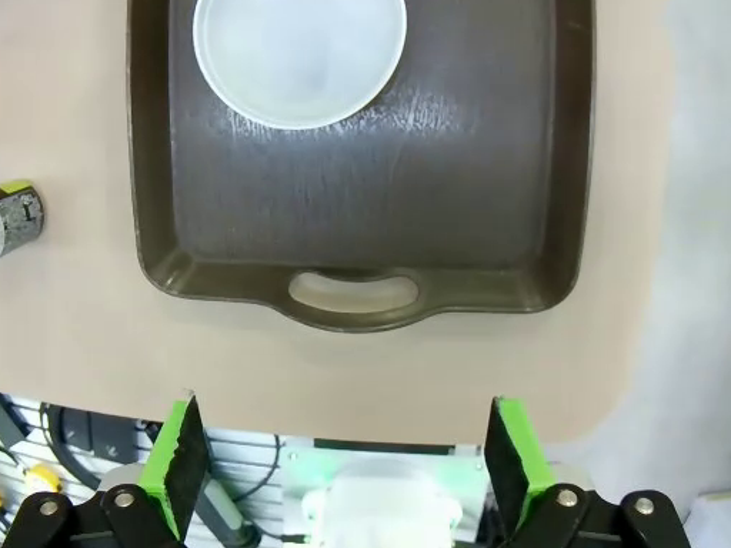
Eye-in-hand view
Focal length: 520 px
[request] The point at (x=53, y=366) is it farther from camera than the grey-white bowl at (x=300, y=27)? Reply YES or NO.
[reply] YES
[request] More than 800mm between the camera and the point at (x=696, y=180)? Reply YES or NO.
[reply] YES
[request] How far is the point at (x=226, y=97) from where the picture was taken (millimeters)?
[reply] Close to 261mm.
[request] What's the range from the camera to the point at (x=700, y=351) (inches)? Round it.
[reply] It's 52in away.
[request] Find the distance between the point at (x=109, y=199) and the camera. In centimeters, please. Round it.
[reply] Maybe 34cm.
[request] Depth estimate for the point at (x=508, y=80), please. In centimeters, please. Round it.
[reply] Approximately 31cm.
